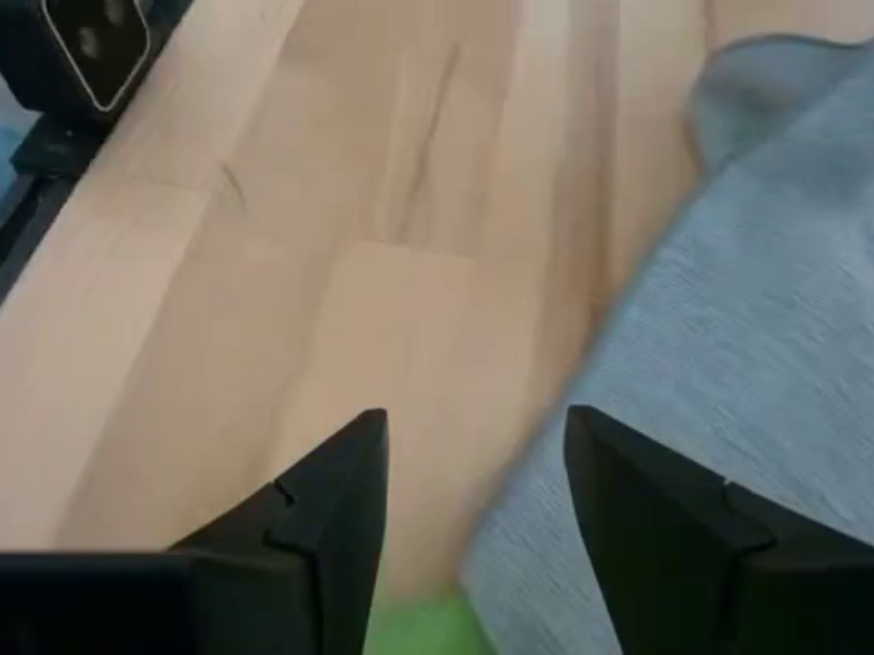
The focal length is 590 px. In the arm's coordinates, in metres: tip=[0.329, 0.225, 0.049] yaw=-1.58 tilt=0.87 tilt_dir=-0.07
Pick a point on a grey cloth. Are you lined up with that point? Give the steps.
Grey cloth: pixel (794, 356)
Going straight down, the gripper lands at: (441, 504)
Error right in the picture ~ 0.116 m
Error up in the picture ~ 0.048 m
Picture right, in the arm's axes = (cos(yaw), sin(yaw)) = (cos(-1.58), sin(-1.58)) = (-0.009, -1.000)
Picture up, in the arm's axes = (-sin(yaw), cos(yaw)) = (1.000, -0.009)
Move = error right * picture right + error up * picture up = 0.116 * (-0.009, -1.000) + 0.048 * (1.000, -0.009) = (0.047, -0.116) m
Goal = tip + move = (0.329, 0.225) + (0.047, -0.116) = (0.376, 0.109) m
Length of the move = sqrt(0.047**2 + (-0.116)**2) = 0.125 m
Lined up (within 0.02 m)? 0.125 >= 0.02, so no
